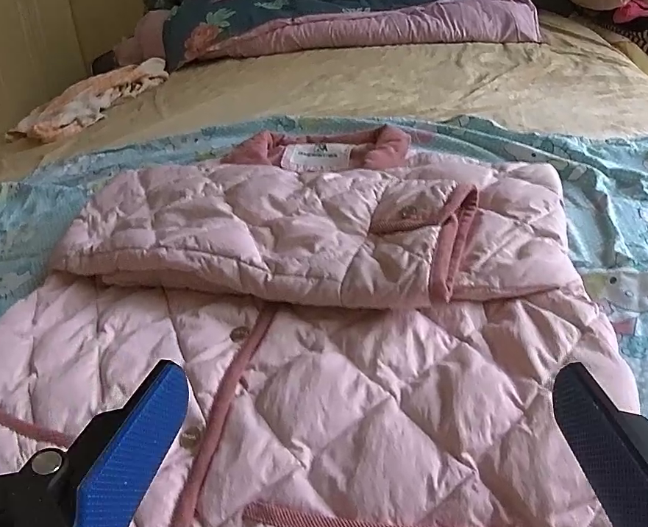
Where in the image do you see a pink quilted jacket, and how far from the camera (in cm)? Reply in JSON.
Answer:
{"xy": [315, 362], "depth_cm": 29.5}

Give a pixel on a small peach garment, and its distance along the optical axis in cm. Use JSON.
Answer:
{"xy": [89, 106], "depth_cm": 109.9}

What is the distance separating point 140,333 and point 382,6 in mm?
1238

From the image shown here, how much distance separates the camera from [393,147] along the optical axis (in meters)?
0.527

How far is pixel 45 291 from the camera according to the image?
0.413 meters

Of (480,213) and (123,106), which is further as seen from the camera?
(123,106)

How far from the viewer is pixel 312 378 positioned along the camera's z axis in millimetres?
282

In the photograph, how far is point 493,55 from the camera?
993 mm

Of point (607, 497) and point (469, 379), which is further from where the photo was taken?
point (469, 379)

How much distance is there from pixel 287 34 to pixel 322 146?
0.836 m

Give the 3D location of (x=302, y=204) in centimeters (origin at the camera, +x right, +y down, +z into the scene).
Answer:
(-1.9, -5.1, 39.2)

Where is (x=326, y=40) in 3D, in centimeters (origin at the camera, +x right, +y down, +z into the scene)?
(-0.5, -65.0, 120.7)

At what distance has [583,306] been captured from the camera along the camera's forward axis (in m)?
0.291

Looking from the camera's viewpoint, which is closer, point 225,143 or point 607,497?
point 607,497

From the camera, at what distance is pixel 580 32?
114.9 cm

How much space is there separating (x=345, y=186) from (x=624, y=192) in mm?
340

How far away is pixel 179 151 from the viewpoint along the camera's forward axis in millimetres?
706

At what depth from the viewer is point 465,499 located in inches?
8.06

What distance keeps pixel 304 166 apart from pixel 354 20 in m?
0.855
